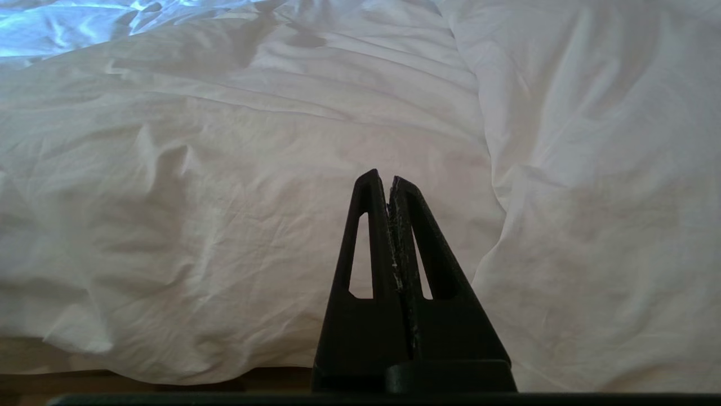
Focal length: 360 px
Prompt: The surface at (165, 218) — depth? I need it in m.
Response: 0.341

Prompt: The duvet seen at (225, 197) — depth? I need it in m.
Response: 0.328

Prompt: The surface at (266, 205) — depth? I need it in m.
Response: 0.322

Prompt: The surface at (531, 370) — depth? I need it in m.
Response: 0.268

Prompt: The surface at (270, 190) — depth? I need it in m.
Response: 0.326

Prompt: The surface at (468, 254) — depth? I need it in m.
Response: 0.310

